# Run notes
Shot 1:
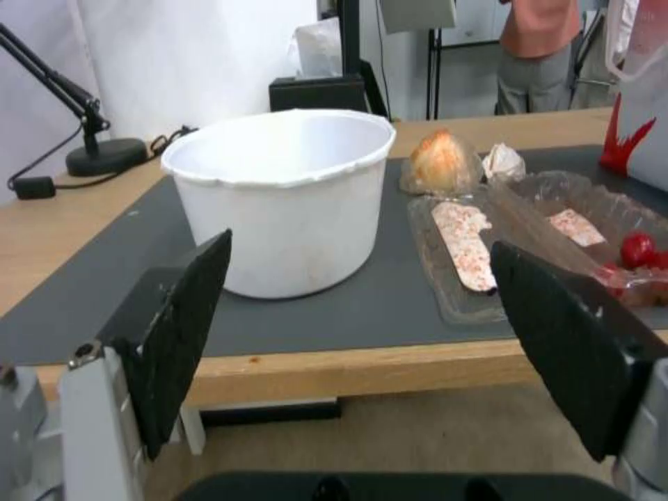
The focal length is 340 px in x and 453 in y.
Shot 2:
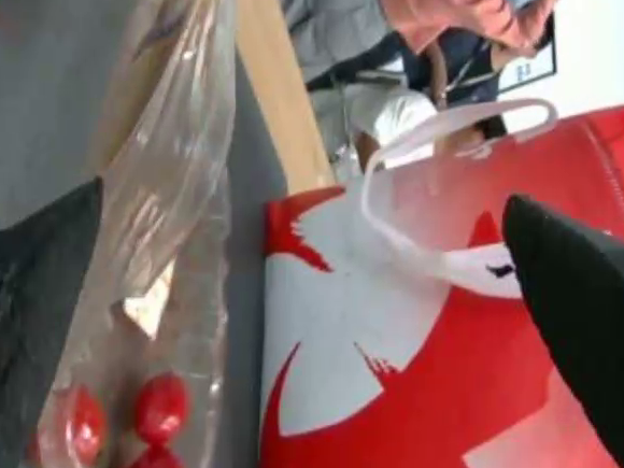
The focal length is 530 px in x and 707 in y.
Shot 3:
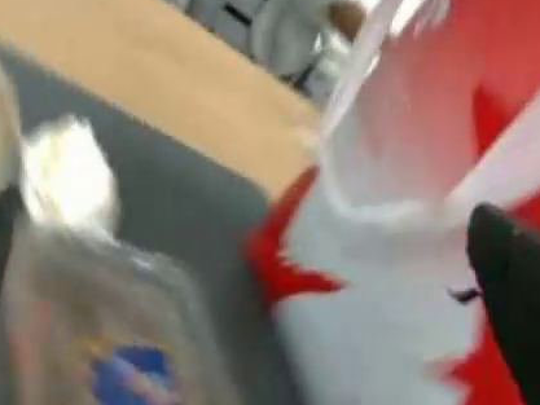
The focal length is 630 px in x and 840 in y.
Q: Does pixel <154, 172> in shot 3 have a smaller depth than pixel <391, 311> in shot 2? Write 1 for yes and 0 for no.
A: 0
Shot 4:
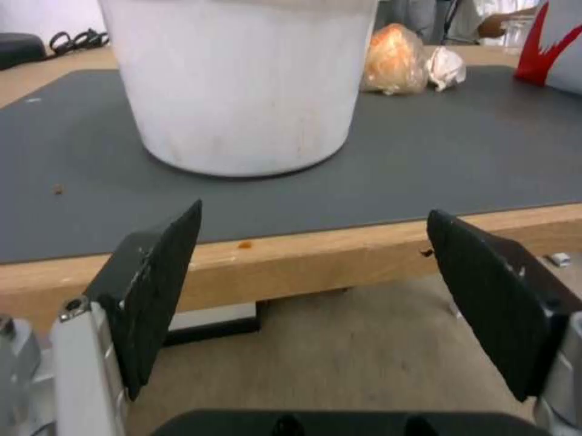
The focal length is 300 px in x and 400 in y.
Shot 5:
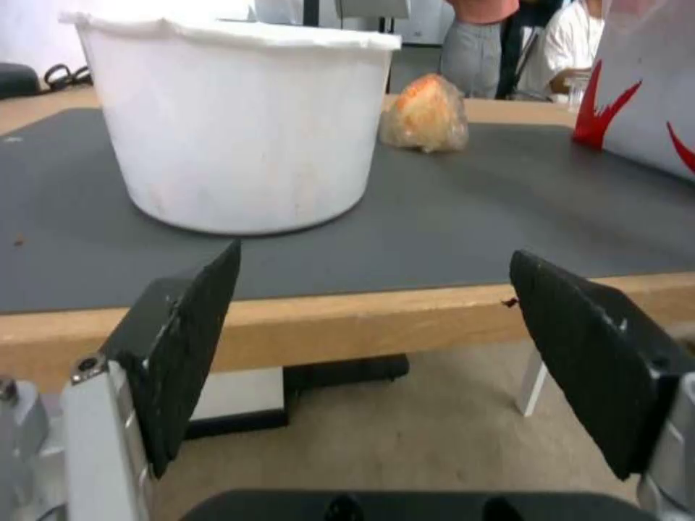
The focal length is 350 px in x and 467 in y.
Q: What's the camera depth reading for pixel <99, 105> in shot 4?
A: 32.6 cm
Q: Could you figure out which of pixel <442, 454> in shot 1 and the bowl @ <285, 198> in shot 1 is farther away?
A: Pixel <442, 454> in shot 1
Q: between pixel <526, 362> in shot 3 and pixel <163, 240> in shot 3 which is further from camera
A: Pixel <163, 240> in shot 3
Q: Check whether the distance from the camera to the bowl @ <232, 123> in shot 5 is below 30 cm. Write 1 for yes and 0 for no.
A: 1
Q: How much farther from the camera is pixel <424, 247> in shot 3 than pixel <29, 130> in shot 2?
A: 10.9 cm
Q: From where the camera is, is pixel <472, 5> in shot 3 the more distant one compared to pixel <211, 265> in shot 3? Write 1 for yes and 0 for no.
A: 0
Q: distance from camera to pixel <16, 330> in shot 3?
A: 27.5 cm
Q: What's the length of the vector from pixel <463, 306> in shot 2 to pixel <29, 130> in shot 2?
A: 24.2 cm
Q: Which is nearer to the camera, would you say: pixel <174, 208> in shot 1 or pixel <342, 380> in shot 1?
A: Pixel <342, 380> in shot 1
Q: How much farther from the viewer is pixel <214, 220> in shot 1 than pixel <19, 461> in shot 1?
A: 21.0 cm
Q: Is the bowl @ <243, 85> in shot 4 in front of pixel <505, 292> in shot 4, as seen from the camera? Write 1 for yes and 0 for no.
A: 0
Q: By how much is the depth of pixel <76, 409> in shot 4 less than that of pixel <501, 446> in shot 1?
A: 101.2 cm
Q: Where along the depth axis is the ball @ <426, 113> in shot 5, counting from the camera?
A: 40.0 cm
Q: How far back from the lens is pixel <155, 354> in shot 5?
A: 7.8 cm
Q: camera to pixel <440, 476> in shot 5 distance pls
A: 101.3 cm
